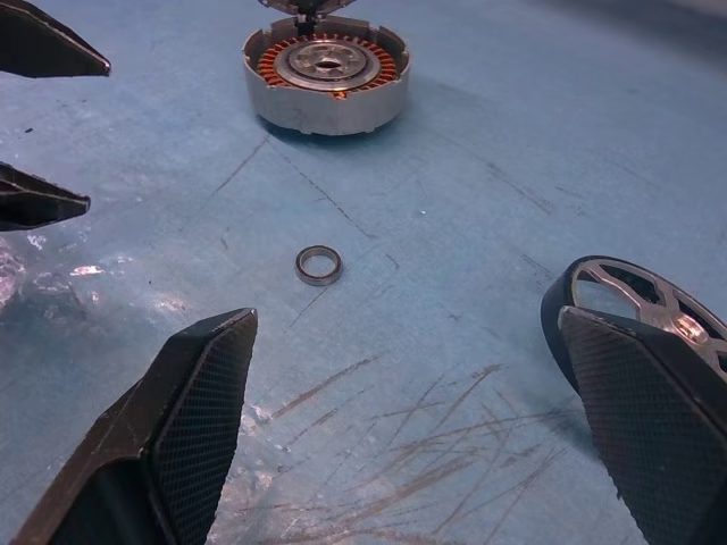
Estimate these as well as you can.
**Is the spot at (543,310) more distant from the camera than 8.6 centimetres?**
yes

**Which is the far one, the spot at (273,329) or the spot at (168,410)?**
the spot at (273,329)

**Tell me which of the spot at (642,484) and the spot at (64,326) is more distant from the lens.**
the spot at (64,326)

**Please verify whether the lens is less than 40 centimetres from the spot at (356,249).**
yes

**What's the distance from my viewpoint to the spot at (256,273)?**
19.6 centimetres

